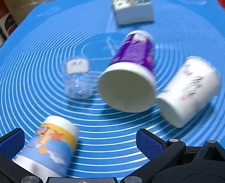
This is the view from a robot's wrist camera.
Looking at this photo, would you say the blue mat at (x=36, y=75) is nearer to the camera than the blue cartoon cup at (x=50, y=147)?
no

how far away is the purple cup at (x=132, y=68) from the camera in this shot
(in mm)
Estimated at 201 mm.

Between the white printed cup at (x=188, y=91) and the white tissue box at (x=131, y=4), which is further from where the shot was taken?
It would be the white tissue box.

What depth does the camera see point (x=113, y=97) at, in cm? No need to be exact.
Estimated at 24 cm.

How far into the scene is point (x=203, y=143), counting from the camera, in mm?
Roughly 206 mm from the viewpoint.

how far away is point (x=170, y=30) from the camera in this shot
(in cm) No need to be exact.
It's roughly 36 cm from the lens.

